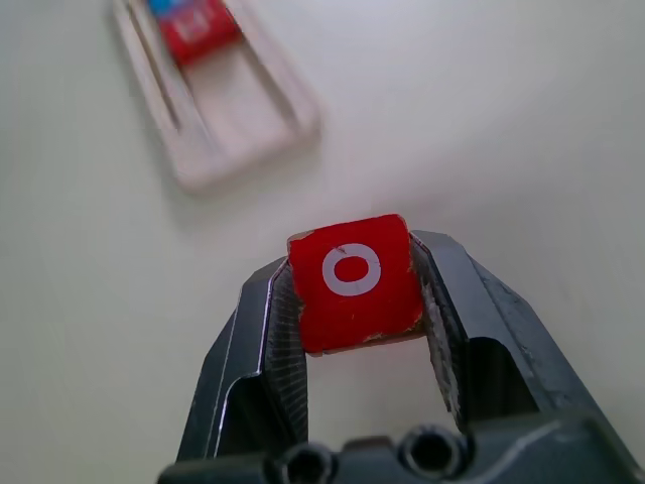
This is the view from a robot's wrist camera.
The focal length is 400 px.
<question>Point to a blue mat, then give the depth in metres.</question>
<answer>no blue mat in view</answer>
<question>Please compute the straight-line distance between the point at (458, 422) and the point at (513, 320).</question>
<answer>0.022 metres</answer>
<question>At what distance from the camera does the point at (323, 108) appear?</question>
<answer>0.151 metres</answer>
